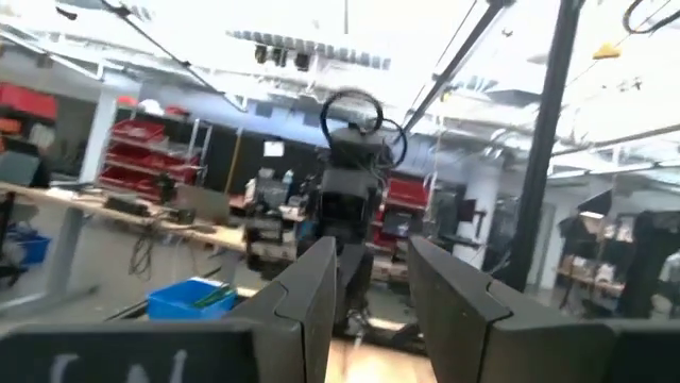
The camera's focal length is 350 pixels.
Is the spot at pixel (508, 269) at a shallower depth than the spot at pixel (593, 182)? (yes/no)
Yes.
Are the camera and the spot at pixel (16, 255) separated by more than 4.9 m? (yes/no)
No.
From this vantage point, how far off is the spot at pixel (319, 70)? Give it in meters. Answer in a sentence.
The distance between the camera and the spot at pixel (319, 70) comes out to 4.53 m.
Find which of the spot at pixel (276, 76) and the spot at pixel (588, 30) lies farther from the camera. Answer in a sentence.
Depth comparison of the spot at pixel (276, 76) and the spot at pixel (588, 30): the farther is the spot at pixel (276, 76).
depth from camera for the spot at pixel (73, 22)
Give it in meters. Answer in a sentence.
Judging by eye, the spot at pixel (73, 22) is 4.25 m from the camera.
Between the spot at pixel (16, 255) and the spot at pixel (73, 22), how far is it? Give it in meters. Answer in a sentence.
A straight line from the spot at pixel (73, 22) to the spot at pixel (16, 255) would be 3.23 m long.
